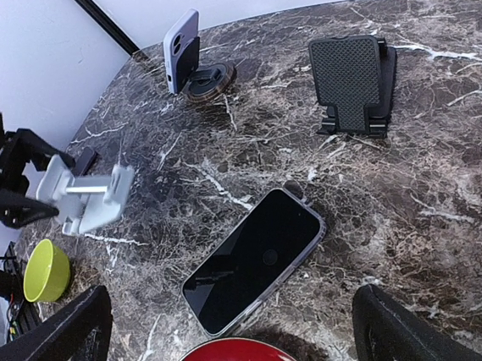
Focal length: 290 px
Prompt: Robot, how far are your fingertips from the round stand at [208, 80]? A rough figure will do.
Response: My estimate: 41 centimeters.

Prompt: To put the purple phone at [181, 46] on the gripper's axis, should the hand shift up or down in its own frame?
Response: Shift up.

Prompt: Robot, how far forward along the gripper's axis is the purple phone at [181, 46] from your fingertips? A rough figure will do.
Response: Around 36 centimeters forward.

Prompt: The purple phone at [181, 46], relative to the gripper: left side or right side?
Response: Should be left.

